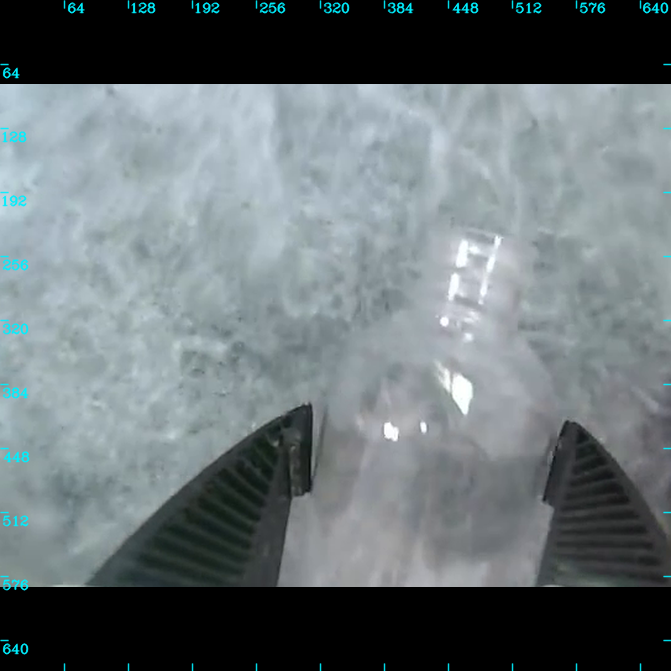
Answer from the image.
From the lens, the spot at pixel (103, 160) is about 4.5 inches away.
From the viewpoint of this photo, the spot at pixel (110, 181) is 4.6 inches away.
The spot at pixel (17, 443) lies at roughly 5.2 inches from the camera.
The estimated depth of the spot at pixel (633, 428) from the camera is 5.1 inches.
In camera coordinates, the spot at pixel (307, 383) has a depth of 5.0 inches.
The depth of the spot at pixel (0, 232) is 4.7 inches.
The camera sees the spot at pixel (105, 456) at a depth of 5.2 inches.
